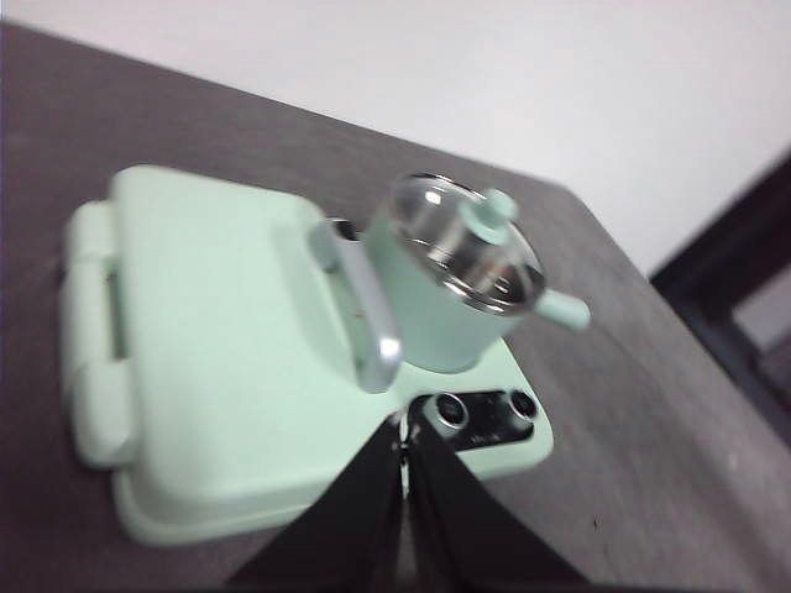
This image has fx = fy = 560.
In order to align with the lid at [460, 231], should the arm translate left or right?
[A] left [B] right
=> B
what depth is the lid at [460, 231] at
[A] 36.4 in [B] 18.0 in
=> B
